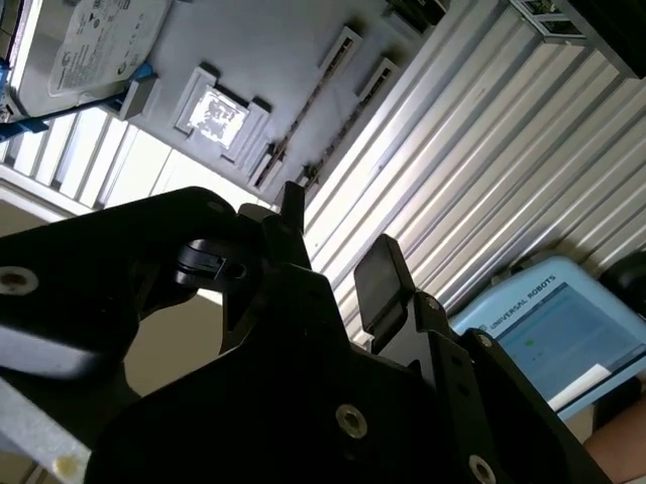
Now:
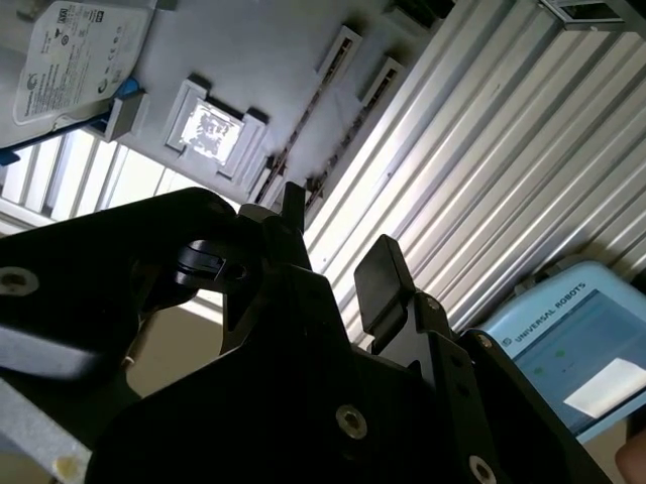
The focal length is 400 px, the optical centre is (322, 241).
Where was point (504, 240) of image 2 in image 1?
[483, 234]
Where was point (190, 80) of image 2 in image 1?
[201, 67]
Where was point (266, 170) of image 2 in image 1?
[267, 156]
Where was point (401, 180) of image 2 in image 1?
[391, 173]
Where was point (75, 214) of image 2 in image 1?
[82, 190]
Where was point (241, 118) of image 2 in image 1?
[247, 106]
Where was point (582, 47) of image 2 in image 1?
[560, 59]
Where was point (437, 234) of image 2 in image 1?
[422, 225]
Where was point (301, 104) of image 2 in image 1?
[302, 96]
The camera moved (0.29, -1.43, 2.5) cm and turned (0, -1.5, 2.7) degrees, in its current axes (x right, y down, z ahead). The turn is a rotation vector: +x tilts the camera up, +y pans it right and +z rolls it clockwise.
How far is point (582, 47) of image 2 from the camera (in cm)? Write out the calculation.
Same point in image 1: (560, 59)
Lens distortion: small
Corrected for the turn = (560, 59) rotated by (0, 1.5, -2.7) degrees = (565, 45)
Shift in x = 565 - 582 = -17 px
Pixels from centre = 565 - 322 = 243 px
Depth = (focal length * move right - pixels from centre * move ahead) / shift = (400 * 0.29 - 243 * 2.5) / (-17) = (116 - 607.5) / (-17) = -491.5 / (-17) = 28.9 cm
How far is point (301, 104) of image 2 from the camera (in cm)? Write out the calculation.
Same point in image 1: (302, 96)
Lens distortion: small
Corrected for the turn = (302, 96) rotated by (0, 1.5, -2.7) degrees = (306, 97)
Shift in y = 97 - 104 = -7 px, too small to triangulate
Estimated depth ~ 29.7 cm
